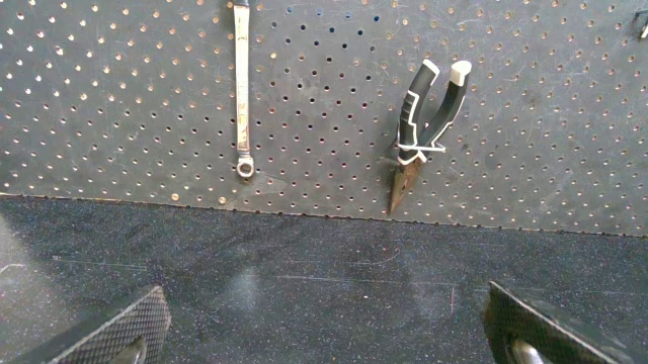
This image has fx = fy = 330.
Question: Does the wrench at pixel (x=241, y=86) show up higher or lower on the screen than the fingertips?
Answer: The wrench at pixel (x=241, y=86) is higher in the image.

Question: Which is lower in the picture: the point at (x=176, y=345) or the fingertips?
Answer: The point at (x=176, y=345) is lower in the picture.

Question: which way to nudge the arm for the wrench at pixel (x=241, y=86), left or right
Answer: The wrench at pixel (x=241, y=86)? left.

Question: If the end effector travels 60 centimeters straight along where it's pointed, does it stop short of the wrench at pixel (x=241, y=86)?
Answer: nope

